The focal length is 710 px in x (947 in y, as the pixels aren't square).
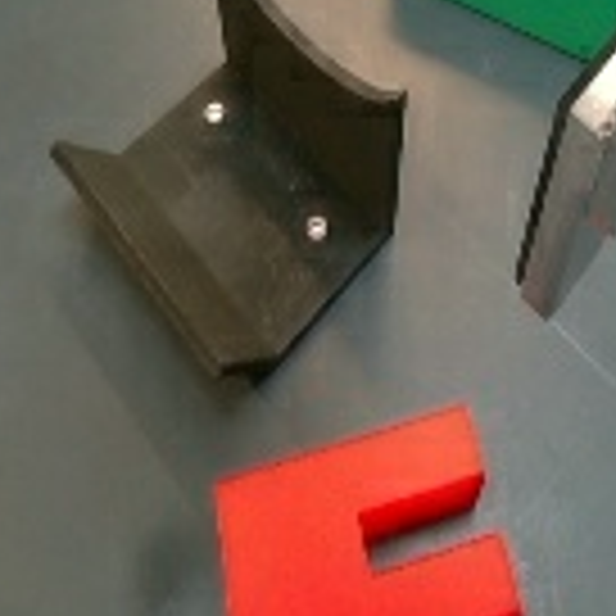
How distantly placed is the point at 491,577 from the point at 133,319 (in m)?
0.176

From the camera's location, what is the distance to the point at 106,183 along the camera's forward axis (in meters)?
0.324

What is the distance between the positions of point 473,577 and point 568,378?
91 mm

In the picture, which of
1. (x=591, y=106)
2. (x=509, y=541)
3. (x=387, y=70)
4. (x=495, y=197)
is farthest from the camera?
(x=387, y=70)

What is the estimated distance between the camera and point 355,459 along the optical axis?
27.4 cm

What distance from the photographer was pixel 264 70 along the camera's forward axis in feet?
1.145

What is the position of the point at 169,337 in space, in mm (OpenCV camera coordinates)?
(-62, 9, 324)

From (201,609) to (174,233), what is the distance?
0.126 meters

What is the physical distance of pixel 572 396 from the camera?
0.305 metres

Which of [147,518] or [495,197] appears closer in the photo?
[147,518]

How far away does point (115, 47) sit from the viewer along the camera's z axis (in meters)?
0.395

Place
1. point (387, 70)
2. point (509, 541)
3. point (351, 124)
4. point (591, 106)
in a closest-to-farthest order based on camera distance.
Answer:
point (591, 106) → point (509, 541) → point (351, 124) → point (387, 70)

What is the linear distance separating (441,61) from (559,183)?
0.280 meters

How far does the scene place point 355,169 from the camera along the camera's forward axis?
32.5 centimetres

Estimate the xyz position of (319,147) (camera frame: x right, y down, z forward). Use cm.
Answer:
(0.6, -5.9, 34.2)

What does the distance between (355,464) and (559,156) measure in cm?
17.0

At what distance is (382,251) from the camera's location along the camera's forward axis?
0.338 meters

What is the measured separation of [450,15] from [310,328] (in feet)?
0.570

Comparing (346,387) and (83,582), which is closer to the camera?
(83,582)

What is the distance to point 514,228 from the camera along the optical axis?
0.340 metres

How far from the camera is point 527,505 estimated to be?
0.948 ft

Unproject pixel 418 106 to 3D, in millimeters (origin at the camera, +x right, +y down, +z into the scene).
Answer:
(60, -81, 371)
